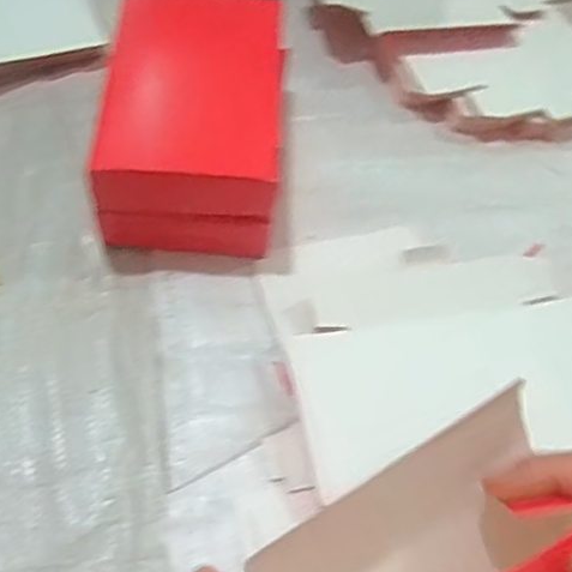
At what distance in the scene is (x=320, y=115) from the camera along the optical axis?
0.632 meters

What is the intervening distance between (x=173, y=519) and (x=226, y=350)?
0.408ft

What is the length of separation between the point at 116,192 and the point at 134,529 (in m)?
0.226

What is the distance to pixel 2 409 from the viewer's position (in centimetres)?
46.2

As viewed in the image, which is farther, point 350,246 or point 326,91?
point 326,91

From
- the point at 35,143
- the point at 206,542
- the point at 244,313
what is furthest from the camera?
the point at 35,143

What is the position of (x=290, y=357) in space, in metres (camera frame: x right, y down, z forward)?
(0.002, 0.050, 0.494)

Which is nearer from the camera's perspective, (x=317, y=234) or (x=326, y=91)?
(x=317, y=234)

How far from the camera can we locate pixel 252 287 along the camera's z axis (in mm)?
533

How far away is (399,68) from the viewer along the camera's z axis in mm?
648

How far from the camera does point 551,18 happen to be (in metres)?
0.679

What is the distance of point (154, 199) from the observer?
0.505 metres

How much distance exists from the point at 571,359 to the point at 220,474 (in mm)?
252

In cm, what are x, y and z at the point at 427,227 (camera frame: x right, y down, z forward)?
(10.7, -4.4, 57.8)

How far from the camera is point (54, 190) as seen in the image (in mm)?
559

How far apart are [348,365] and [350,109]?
0.807 ft

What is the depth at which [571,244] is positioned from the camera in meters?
0.574

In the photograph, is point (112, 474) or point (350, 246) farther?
point (350, 246)

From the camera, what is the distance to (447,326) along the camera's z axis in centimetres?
52.9

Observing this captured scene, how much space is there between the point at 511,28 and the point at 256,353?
1.235ft

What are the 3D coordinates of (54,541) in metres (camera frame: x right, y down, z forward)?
(-0.143, 0.158, 0.423)

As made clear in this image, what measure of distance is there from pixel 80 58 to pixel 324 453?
406 mm

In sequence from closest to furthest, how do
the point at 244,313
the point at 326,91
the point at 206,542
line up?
the point at 206,542 < the point at 244,313 < the point at 326,91
